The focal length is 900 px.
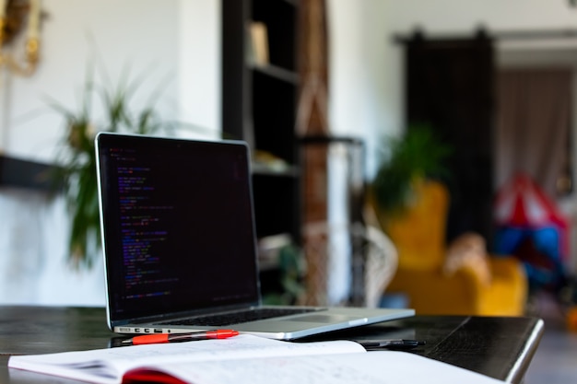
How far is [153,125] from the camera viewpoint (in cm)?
276

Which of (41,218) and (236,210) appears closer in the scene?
(236,210)

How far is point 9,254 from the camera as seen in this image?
9.39 feet

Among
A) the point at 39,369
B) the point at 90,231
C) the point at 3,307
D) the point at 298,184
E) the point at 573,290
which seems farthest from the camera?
the point at 573,290

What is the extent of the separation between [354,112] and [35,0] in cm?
376

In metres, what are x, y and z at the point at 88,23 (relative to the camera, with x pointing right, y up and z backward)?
(-0.69, 0.58, -3.09)

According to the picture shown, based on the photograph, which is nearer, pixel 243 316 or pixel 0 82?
pixel 243 316

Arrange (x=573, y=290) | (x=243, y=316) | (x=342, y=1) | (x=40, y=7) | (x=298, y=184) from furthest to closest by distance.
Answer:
(x=573, y=290) > (x=342, y=1) > (x=298, y=184) > (x=40, y=7) > (x=243, y=316)

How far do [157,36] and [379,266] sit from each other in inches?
97.1

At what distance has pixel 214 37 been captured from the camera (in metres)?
3.27

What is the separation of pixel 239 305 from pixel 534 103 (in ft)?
29.0

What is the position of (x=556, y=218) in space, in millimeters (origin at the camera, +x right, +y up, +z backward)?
(2666, -266, -8930)

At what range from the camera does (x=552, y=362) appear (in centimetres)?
485

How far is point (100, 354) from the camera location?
85 cm

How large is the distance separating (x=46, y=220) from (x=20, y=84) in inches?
18.7

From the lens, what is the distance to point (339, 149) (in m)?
6.08

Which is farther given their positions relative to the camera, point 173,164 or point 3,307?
point 3,307

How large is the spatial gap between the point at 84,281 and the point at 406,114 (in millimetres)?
4968

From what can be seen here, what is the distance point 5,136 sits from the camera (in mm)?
3018

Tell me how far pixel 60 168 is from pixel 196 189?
57.0 inches

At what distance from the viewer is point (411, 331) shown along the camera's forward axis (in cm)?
114

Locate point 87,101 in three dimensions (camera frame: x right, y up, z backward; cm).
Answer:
(-67, 30, -297)

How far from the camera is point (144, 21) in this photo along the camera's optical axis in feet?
10.0
